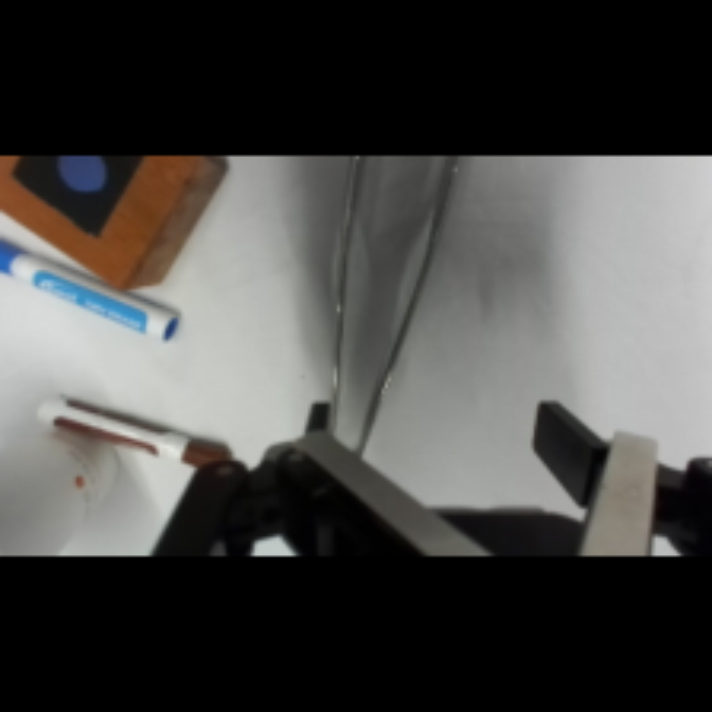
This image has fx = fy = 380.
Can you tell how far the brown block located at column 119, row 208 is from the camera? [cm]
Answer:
Close to 19.1 cm.
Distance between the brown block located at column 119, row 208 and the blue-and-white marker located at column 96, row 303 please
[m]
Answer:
0.064 m
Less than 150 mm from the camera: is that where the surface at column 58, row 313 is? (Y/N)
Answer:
N
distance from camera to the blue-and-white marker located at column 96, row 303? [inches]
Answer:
Its depth is about 8.8 in.
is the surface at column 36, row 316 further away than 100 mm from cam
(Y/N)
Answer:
Y
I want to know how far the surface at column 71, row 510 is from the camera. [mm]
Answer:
I'd estimate 219 mm.
